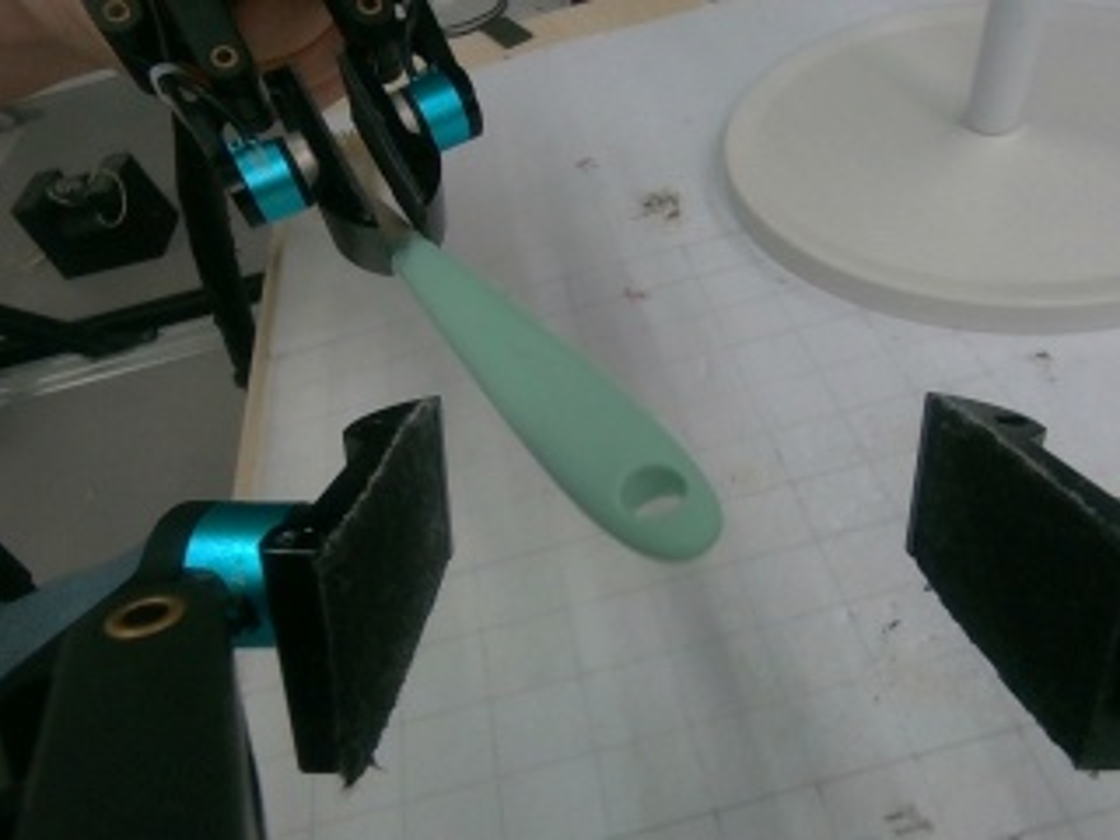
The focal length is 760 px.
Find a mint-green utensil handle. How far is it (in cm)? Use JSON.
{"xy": [621, 463], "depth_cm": 9.2}
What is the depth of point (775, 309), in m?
0.269
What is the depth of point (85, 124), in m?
2.132
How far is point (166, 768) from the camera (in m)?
0.046
